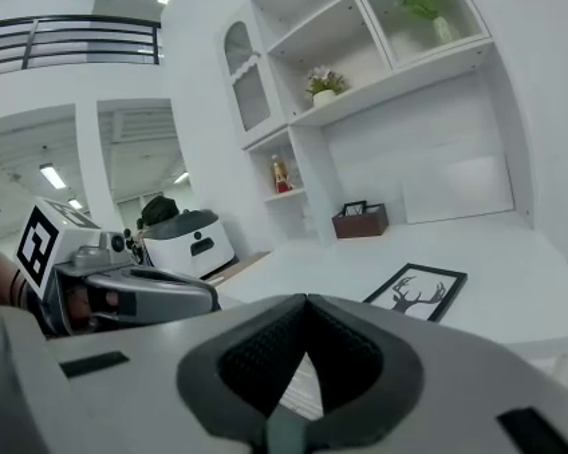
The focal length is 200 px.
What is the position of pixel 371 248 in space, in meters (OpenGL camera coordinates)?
(0.295, -0.078, -0.650)

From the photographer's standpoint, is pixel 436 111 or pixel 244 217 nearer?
pixel 436 111

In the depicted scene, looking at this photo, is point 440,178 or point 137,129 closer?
point 440,178

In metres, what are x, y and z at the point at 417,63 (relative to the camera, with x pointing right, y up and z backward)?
(0.342, 0.423, -0.355)

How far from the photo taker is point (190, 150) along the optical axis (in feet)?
5.878

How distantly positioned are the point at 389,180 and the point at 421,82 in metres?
0.398

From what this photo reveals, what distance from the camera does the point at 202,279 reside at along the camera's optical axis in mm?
1300

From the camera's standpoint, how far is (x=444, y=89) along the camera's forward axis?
0.480 m

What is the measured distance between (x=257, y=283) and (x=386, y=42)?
2.824 feet

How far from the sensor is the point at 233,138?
1.300 meters

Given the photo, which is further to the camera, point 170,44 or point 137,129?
point 137,129

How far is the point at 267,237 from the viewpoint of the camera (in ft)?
4.596

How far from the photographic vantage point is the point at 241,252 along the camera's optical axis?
170.3 cm

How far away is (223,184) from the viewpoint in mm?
1568

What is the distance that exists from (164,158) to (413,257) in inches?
184.51

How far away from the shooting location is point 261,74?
0.670 meters

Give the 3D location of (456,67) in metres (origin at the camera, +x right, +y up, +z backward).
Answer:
(0.513, 0.471, -0.363)

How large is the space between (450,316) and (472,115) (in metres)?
0.672

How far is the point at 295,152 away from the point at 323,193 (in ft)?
0.698

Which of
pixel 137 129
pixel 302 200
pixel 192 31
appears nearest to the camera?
pixel 302 200

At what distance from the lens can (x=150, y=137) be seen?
281.8 cm

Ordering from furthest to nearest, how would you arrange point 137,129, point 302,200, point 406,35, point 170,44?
1. point 137,129
2. point 170,44
3. point 302,200
4. point 406,35

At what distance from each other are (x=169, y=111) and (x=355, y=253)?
2.975 m
